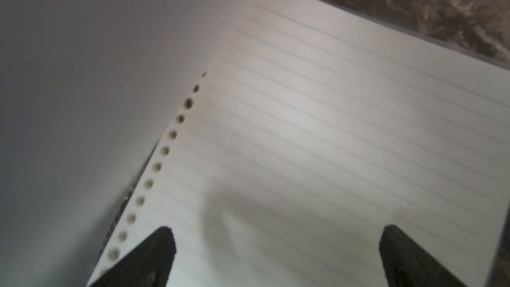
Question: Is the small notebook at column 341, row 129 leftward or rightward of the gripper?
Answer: Looks like right.

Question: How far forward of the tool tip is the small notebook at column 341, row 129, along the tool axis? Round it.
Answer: 4 cm in the pointing direction.

